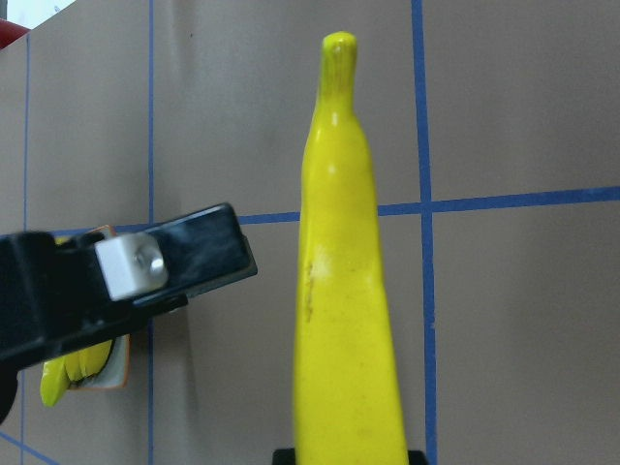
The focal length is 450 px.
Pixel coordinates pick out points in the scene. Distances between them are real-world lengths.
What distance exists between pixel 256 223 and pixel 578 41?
344 millimetres

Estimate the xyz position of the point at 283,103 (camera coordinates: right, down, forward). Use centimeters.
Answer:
(-3.0, -14.1, 49.2)

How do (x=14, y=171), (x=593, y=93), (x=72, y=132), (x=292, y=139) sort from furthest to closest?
1. (x=14, y=171)
2. (x=72, y=132)
3. (x=292, y=139)
4. (x=593, y=93)

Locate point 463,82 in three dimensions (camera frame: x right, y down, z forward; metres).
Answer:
(0.130, -0.125, 0.377)

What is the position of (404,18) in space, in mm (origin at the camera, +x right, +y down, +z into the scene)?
(87, -195, 411)

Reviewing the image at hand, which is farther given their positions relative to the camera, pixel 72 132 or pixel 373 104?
pixel 72 132

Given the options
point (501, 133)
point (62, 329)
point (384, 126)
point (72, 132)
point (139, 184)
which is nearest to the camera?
point (62, 329)

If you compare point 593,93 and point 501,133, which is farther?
point 501,133

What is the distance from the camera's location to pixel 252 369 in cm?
51.0

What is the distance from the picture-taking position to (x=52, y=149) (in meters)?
0.805

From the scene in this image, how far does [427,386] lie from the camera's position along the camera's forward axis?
15.32 inches

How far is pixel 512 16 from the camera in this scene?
0.356 metres

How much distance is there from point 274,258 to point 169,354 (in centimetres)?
22.6

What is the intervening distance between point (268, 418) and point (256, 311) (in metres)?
0.118

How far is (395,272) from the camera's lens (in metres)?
0.409

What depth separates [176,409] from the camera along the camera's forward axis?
0.585 metres

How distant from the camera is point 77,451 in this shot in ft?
2.386

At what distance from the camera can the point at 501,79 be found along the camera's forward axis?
1.180ft

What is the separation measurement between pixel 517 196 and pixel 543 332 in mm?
106

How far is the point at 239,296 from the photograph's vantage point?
524 millimetres

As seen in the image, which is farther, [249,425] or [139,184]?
[139,184]

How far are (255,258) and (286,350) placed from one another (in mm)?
108

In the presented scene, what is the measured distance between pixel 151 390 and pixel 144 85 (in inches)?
17.02
